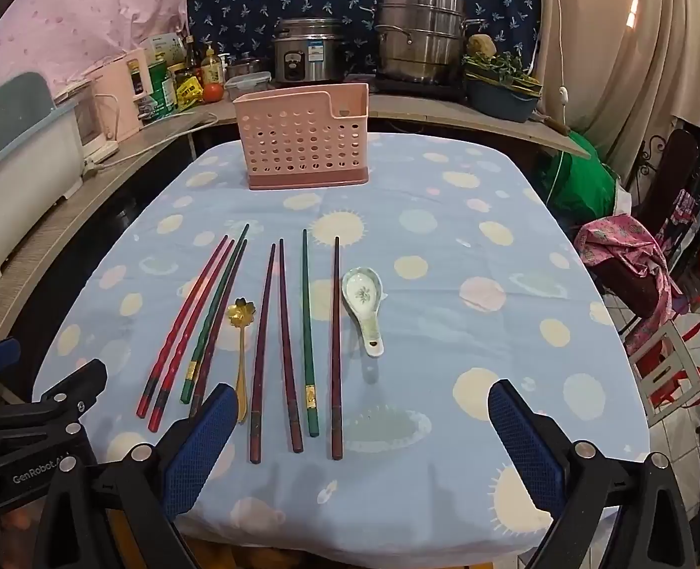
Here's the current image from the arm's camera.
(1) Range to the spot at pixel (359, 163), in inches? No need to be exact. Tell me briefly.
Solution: From the viewpoint of this photo, the spot at pixel (359, 163) is 17in away.
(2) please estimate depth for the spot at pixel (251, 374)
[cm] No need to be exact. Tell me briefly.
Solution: The camera is separated from the spot at pixel (251, 374) by 24cm.
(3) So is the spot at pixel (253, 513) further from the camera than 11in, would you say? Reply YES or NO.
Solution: NO
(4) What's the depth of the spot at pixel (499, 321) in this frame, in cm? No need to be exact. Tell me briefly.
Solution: The spot at pixel (499, 321) is at a depth of 26cm.
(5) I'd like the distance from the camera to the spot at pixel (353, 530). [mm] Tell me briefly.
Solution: The camera is separated from the spot at pixel (353, 530) by 154mm.
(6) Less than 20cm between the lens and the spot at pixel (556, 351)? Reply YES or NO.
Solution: NO
